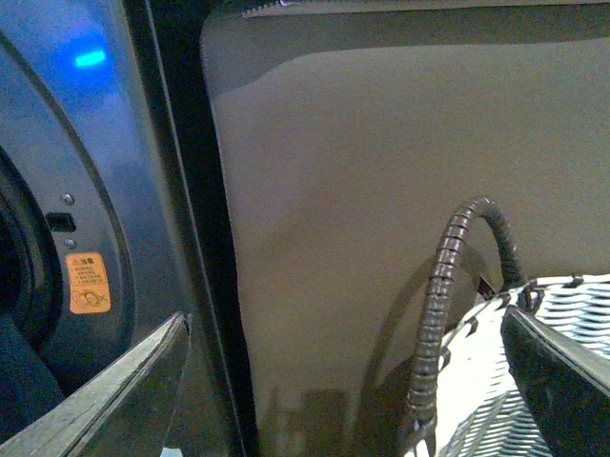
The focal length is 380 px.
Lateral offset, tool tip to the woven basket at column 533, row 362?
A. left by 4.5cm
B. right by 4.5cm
B
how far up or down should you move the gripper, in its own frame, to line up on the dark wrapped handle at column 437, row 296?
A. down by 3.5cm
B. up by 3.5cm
A
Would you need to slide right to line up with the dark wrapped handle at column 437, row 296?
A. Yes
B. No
A
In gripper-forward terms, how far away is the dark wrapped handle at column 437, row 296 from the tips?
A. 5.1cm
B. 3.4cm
A
